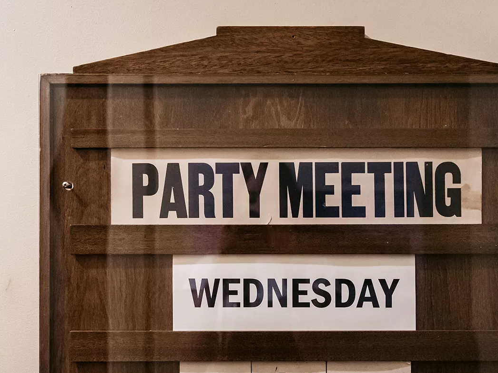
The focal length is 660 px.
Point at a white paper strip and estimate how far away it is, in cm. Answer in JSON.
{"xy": [296, 186], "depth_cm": 79.0}
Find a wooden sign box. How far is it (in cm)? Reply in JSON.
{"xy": [135, 281], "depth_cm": 78.8}
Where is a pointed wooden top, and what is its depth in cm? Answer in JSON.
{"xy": [289, 55], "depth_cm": 79.3}
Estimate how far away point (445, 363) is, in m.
0.784
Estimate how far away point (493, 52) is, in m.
0.811
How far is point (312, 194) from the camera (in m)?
0.790
